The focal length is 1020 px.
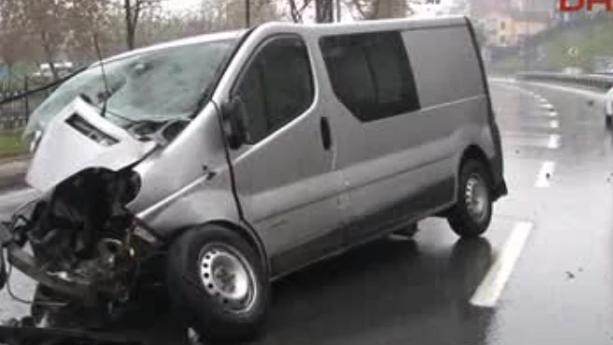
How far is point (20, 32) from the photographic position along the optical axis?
115ft

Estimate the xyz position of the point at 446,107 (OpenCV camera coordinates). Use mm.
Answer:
(1213, -565, 9012)

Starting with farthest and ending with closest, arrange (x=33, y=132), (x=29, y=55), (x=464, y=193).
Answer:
(x=29, y=55) > (x=464, y=193) > (x=33, y=132)

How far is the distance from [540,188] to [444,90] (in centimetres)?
496

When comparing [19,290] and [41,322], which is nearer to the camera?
[41,322]

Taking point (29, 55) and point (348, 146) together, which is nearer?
point (348, 146)

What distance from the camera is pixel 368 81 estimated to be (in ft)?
26.0

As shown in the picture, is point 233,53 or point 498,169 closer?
point 233,53

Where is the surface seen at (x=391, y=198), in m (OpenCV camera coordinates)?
(0.66, 0.20, 8.07)

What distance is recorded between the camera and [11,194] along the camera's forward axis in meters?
13.7

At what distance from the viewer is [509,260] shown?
8671 millimetres

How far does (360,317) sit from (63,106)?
2582 mm

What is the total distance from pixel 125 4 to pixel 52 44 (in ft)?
39.3

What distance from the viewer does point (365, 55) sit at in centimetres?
794

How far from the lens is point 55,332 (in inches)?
222

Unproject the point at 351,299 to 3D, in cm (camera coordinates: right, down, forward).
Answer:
(32, 90, 729)

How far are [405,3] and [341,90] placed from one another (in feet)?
122

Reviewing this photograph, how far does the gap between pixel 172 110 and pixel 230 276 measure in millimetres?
1179

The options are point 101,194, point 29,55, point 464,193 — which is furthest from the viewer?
point 29,55

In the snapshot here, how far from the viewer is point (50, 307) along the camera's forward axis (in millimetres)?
6586

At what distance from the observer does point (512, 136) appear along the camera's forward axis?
2325cm

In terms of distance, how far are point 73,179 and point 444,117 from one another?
3.91 meters

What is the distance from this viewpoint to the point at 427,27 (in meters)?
8.95
